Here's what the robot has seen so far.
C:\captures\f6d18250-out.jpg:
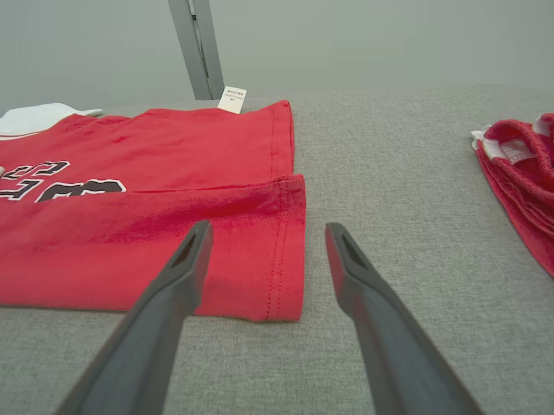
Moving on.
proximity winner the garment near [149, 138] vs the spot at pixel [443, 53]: the garment near [149, 138]
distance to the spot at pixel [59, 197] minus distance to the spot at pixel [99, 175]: -1.6 inches
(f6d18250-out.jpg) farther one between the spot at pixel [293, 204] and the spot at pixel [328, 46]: the spot at pixel [328, 46]
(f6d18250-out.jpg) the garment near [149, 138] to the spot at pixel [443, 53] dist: 24.4 inches
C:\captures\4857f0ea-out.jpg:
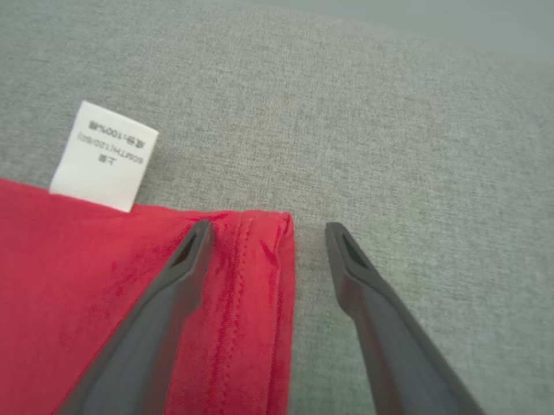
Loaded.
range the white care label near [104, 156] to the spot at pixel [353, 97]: 4.7 inches
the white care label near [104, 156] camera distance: 3.6 inches
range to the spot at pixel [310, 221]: 4.5 inches
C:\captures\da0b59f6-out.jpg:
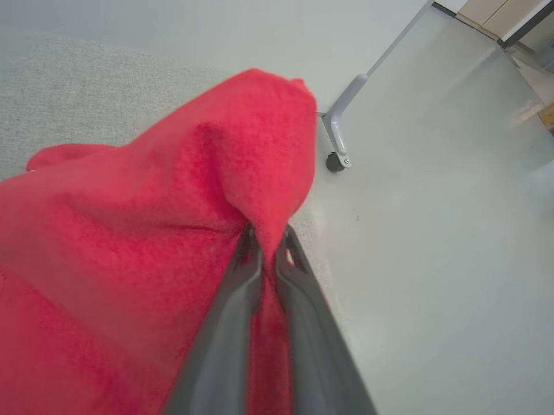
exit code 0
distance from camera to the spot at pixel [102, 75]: 10.6 inches
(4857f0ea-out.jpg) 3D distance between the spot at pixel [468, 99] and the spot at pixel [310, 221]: 4.9 inches
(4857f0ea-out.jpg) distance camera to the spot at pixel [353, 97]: 5.8 inches
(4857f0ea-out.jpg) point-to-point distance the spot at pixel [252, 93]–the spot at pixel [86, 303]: 4.5 inches
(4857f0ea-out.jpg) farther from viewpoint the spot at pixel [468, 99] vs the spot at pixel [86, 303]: the spot at pixel [468, 99]
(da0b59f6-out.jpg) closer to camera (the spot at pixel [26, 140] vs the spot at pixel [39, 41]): the spot at pixel [26, 140]
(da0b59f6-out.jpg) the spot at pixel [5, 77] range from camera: 8.6 inches
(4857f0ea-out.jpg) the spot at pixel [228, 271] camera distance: 3.8 inches
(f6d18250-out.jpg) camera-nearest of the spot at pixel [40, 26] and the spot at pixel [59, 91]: the spot at pixel [40, 26]
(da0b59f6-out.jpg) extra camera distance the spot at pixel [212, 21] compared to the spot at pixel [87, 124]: 12.3 inches
